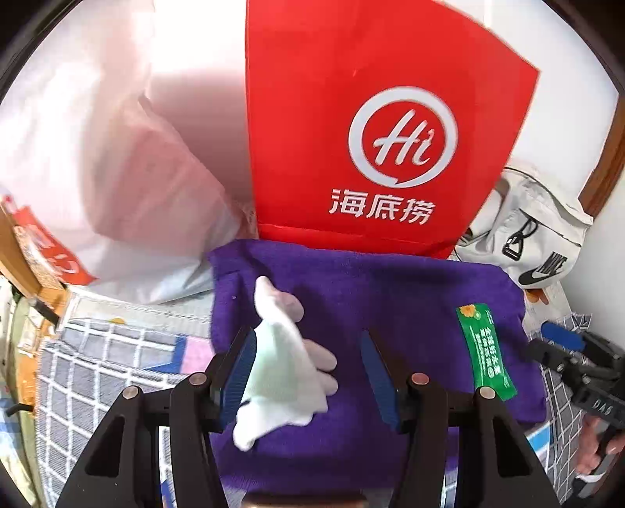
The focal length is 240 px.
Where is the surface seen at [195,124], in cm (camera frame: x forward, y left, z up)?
(21.7, 13.1, 17.0)

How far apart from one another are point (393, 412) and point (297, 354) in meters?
0.082

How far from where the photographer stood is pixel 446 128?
131mm

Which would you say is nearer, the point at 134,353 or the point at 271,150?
the point at 271,150

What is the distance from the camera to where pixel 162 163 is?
0.424ft

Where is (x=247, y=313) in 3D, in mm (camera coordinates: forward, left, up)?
(203, 54, -37)

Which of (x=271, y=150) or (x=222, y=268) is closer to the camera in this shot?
(x=271, y=150)

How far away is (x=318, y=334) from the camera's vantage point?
0.216 m

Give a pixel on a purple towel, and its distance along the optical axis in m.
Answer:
(390,296), 0.245 m

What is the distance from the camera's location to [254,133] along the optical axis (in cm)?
14.8

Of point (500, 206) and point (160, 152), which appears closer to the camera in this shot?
point (160, 152)

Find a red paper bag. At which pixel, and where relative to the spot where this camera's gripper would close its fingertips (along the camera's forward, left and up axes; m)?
(374,136), offset (0.014, -0.046, 0.129)

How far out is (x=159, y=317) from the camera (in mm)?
207

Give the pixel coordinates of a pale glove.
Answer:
(284, 359)

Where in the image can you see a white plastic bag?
[97,176]

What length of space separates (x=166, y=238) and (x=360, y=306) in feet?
0.612

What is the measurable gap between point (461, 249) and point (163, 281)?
36.3 cm

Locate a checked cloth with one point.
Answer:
(97, 359)

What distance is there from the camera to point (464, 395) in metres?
0.066

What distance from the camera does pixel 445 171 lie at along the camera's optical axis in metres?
0.162

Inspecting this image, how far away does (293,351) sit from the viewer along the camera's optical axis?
0.463 ft

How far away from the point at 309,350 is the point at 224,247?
112 millimetres
